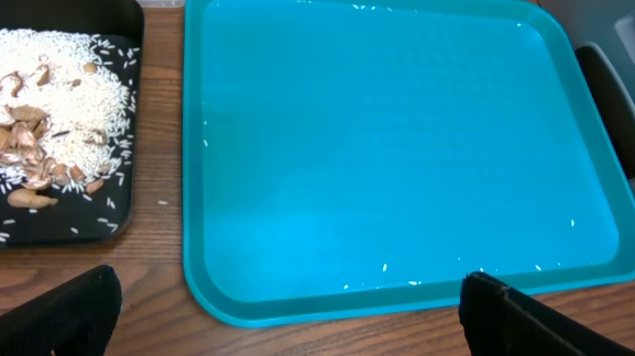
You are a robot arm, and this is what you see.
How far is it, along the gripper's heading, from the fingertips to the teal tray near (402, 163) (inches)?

8.2 in

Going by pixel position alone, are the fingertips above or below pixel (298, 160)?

below

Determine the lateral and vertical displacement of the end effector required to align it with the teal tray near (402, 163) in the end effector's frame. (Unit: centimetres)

9.7 cm right, then 6.8 cm down

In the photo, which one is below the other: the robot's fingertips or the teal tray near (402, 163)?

the robot's fingertips

